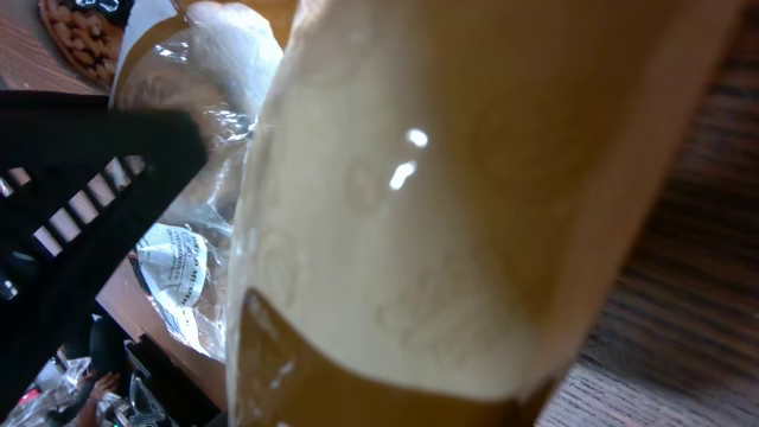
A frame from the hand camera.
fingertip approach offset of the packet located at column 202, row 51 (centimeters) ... 3.6
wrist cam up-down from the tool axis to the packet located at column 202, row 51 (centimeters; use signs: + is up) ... +6.8
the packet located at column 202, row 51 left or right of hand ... left
